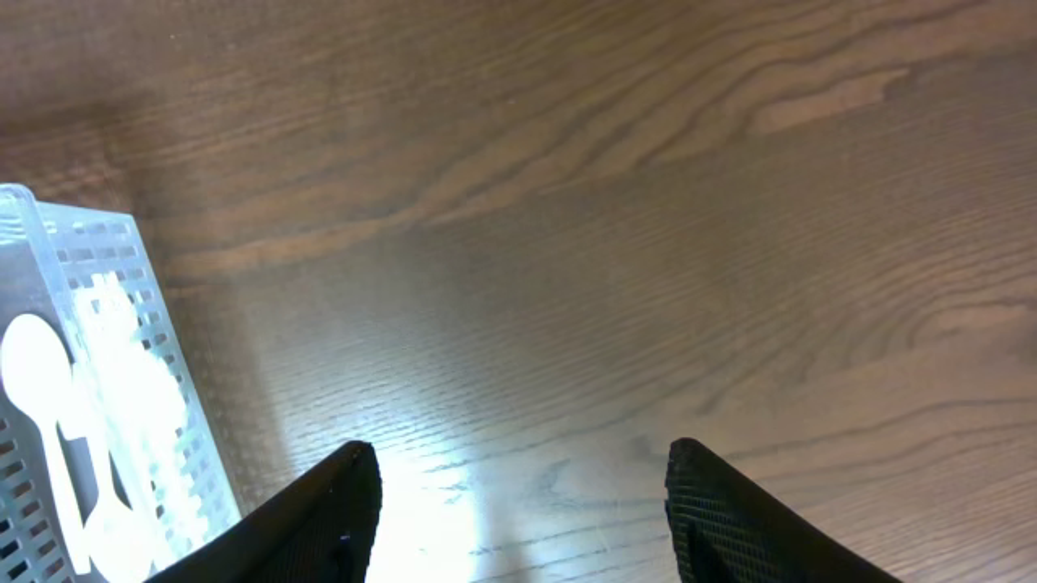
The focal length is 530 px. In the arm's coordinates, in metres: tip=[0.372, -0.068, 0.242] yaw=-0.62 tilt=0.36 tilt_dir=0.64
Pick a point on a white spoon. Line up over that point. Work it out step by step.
White spoon: pixel (34, 358)
Going straight down, the gripper lands at: (470, 309)
Gap right in the image ≈ -0.266 m
Gap up in the image ≈ -0.028 m
Image right, in the arm's axes = (cos(yaw), sin(yaw)) = (cos(-0.62), sin(-0.62)) = (0.814, -0.581)
Image up, in the arm's axes = (-sin(yaw), cos(yaw)) = (0.581, 0.814)
Move = gap right × image right + gap up × image up = -0.266 × (0.814, -0.581) + (-0.028) × (0.581, 0.814) = (-0.233, 0.132) m
Target = tip + move = (0.372, -0.068) + (-0.233, 0.132) = (0.139, 0.064) m
Distance to move = √((-0.233)² + 0.132²) = 0.268 m
Already lined up (within 0.02 m)? 0.268 ≥ 0.02, so no
